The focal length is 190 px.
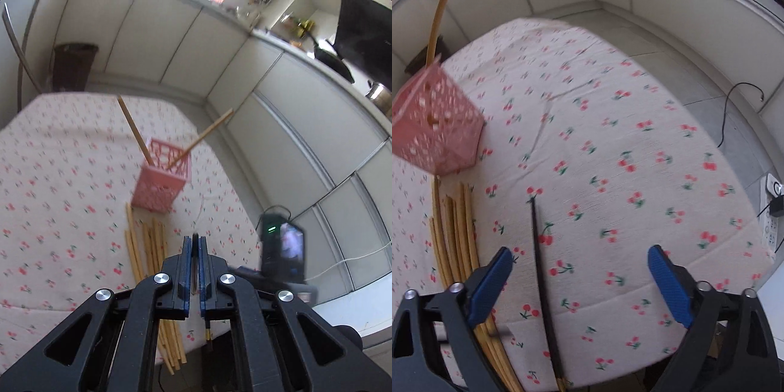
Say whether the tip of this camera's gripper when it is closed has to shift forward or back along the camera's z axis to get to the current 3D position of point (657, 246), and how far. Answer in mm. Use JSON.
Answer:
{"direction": "back", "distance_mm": 27}

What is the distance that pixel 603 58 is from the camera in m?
0.19

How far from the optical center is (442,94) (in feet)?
0.34

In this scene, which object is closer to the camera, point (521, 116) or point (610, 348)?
point (610, 348)

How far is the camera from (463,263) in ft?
0.44

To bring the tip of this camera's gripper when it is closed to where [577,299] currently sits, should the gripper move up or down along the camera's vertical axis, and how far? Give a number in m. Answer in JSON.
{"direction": "down", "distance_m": 0.037}

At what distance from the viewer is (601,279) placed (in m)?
0.12

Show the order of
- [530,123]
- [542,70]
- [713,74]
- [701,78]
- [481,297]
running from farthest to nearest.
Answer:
[701,78] → [713,74] → [542,70] → [530,123] → [481,297]

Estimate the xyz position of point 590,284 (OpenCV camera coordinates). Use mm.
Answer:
(2, 64, 124)

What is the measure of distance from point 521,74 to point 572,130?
5.27 inches

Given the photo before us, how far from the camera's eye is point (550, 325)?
0.382ft

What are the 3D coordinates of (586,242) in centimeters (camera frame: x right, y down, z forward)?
(-0.1, 3.4, 13.4)

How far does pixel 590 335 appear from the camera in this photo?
11.3 centimetres

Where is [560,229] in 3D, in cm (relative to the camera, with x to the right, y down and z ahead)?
(-2.1, 2.6, 13.8)

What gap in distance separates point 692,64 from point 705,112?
280mm

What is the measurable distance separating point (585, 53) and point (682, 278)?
0.864 feet

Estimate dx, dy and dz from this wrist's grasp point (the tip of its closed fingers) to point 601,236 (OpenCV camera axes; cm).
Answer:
(1.4, -0.9, 0.5)

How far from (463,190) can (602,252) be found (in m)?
0.15

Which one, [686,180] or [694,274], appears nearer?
[694,274]

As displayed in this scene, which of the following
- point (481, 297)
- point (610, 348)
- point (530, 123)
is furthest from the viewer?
point (530, 123)

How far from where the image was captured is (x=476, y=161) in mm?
167

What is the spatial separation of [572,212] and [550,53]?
0.23m

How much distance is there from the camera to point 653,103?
0.16 meters

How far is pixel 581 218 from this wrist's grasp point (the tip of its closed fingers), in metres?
0.03

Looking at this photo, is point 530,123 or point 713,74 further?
point 713,74

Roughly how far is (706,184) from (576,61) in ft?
0.68

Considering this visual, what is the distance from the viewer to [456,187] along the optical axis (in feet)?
0.53
